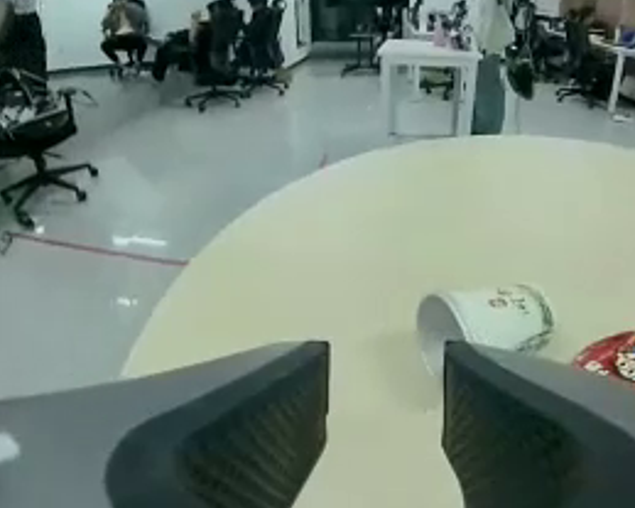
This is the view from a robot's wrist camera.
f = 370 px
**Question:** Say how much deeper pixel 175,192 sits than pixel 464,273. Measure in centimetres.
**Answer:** 182 centimetres

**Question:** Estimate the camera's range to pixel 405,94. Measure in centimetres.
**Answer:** 392 centimetres

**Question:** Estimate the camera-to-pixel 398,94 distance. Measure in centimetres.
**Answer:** 392 centimetres

